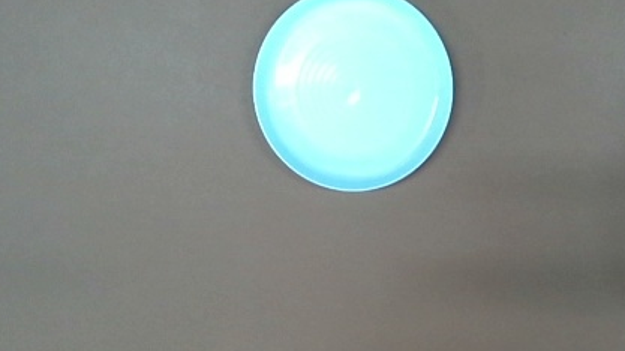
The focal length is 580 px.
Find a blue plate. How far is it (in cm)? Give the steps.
Pixel: (354, 89)
Opposite edges: (252, 88), (453, 88)
Size in pixels = 453 − 252 = 201 px
Real size ≈ 18.7 cm
Depth = focal length × real size / size in pixels = 580 × 18.7 / 201 = 54.0 cm
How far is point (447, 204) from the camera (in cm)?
57.6
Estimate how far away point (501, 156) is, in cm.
56.6
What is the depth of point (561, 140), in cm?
56.1
